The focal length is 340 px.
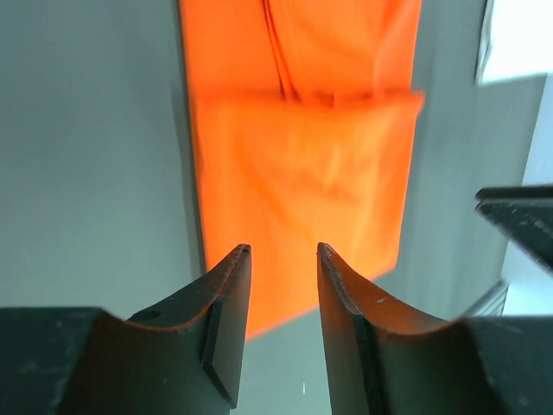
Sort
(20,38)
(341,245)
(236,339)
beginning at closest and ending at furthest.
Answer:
(236,339) → (20,38) → (341,245)

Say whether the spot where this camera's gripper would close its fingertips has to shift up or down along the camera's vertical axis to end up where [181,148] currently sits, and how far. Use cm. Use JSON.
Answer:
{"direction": "up", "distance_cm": 5.8}

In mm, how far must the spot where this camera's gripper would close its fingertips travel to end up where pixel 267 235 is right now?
112

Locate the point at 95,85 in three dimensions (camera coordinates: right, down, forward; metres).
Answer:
(-0.100, -0.066, 0.180)

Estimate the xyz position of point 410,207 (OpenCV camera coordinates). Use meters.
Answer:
(0.161, 0.000, 0.416)

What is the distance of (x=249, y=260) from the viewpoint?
0.132 m

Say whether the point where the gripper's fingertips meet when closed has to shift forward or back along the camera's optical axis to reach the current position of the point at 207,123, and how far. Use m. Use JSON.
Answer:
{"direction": "forward", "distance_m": 0.066}

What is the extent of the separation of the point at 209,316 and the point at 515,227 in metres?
0.306

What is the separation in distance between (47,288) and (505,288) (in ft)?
2.933

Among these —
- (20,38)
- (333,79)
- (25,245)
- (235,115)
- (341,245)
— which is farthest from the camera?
(341,245)

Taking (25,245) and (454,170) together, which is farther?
(454,170)

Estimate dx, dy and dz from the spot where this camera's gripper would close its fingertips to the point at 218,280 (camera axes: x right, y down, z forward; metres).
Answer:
(-0.019, 0.002, -0.050)

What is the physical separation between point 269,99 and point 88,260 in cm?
15.8

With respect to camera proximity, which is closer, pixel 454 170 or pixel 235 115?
pixel 235 115

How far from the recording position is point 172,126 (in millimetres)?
211

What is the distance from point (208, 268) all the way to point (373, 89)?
20.1 cm

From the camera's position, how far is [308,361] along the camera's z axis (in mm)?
379

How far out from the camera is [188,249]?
24.4cm

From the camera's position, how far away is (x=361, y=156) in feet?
0.973

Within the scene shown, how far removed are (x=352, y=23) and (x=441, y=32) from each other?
15.4 cm

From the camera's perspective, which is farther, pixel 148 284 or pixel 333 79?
pixel 333 79

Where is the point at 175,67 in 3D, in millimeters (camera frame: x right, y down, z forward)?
(-63, -85, 202)

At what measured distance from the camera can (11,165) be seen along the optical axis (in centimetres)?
16.9

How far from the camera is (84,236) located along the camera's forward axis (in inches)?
7.82

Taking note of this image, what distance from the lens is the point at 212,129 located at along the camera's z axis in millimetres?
217

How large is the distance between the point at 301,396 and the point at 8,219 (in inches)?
13.68

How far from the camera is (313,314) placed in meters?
0.357
